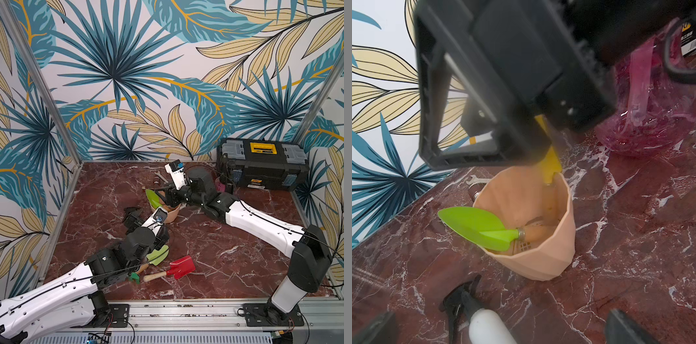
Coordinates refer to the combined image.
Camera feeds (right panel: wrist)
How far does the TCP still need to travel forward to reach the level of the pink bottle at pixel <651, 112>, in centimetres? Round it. Approx. 29 cm
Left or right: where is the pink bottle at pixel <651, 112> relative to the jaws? Right
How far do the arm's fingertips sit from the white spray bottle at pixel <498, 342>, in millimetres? Approx. 220 mm
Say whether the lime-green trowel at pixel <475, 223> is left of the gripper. Yes
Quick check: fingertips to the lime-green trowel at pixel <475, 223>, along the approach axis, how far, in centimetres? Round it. Approx. 18 cm
